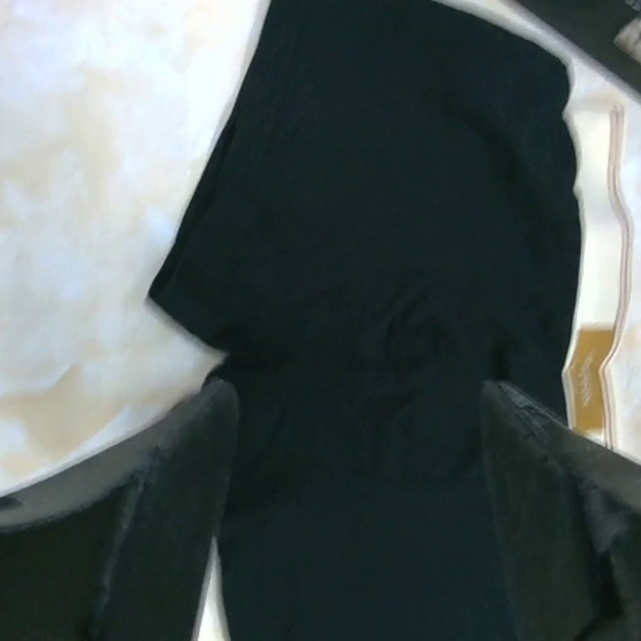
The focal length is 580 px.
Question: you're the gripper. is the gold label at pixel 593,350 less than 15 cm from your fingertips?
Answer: no

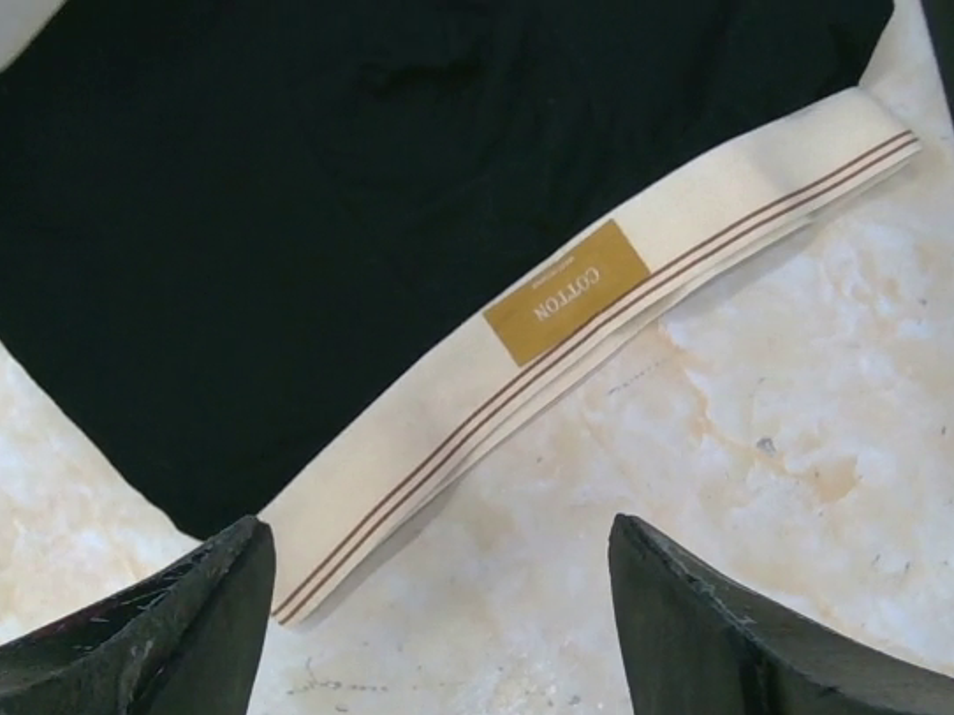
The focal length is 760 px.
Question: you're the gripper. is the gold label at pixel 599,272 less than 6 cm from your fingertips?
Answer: no

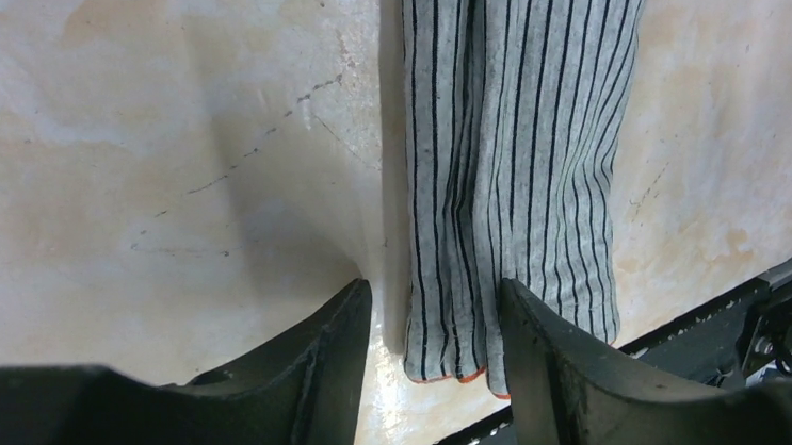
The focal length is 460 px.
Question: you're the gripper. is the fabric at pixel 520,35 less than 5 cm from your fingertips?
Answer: no

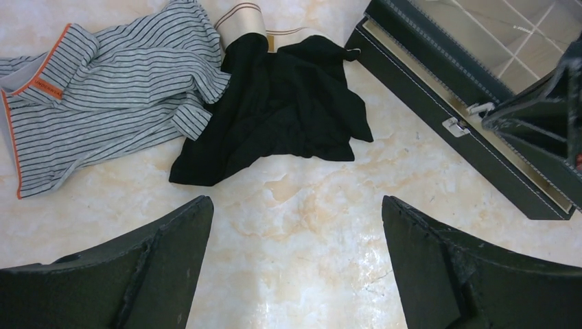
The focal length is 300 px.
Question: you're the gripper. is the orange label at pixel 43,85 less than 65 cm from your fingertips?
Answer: yes

